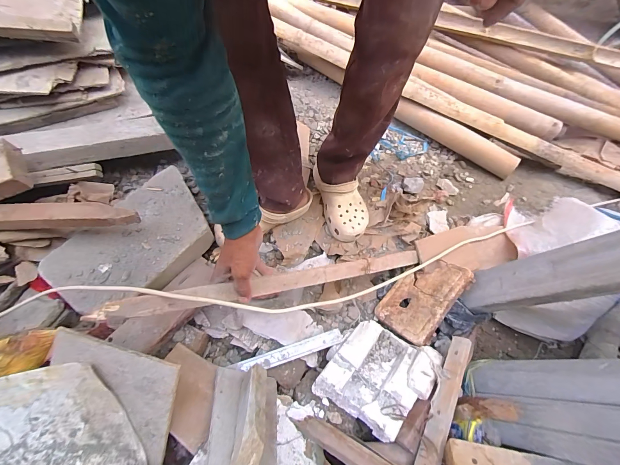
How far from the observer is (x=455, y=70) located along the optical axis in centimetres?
102.0

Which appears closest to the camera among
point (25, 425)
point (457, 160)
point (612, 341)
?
point (25, 425)

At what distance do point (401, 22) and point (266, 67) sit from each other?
0.715ft

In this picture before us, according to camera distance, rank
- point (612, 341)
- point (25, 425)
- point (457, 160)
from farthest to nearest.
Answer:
1. point (457, 160)
2. point (612, 341)
3. point (25, 425)

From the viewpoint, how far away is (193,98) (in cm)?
30.9

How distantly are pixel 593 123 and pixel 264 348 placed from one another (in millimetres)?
1246

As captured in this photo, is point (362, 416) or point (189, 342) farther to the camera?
point (189, 342)

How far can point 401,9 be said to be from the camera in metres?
0.40

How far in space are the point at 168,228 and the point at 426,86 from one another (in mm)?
806

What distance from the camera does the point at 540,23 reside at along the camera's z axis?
111.1cm

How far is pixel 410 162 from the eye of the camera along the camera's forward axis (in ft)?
2.97

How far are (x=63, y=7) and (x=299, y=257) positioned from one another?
0.71 meters

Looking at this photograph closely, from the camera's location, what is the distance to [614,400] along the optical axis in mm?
365

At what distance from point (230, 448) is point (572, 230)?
2.561 feet

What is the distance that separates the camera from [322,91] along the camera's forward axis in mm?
991

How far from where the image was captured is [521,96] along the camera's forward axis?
3.279ft

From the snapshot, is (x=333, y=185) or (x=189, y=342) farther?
(x=333, y=185)

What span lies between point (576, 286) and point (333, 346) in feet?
1.29

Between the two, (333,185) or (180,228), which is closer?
(180,228)

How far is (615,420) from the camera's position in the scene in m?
0.36

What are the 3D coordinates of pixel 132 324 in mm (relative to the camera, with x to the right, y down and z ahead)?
(-331, 172, 560)

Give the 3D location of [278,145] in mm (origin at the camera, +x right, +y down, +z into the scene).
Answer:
(-63, -175, 605)

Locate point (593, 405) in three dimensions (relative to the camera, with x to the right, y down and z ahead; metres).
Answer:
(0.358, 0.219, 0.379)
